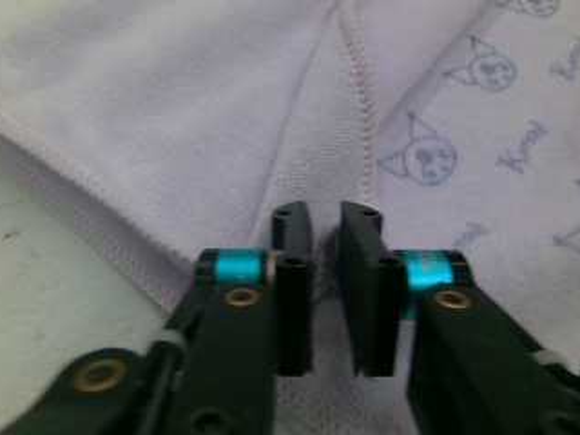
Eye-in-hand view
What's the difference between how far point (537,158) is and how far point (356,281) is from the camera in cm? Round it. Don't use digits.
Five centimetres.

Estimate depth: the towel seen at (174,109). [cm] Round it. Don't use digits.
Thirteen centimetres.

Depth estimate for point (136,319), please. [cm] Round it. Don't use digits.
Eleven centimetres.

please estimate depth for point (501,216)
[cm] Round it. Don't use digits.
Twelve centimetres.

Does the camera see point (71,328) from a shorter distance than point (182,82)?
Yes.

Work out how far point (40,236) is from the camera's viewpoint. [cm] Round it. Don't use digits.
Twelve centimetres.

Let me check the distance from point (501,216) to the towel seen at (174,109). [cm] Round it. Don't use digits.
Eleven centimetres.

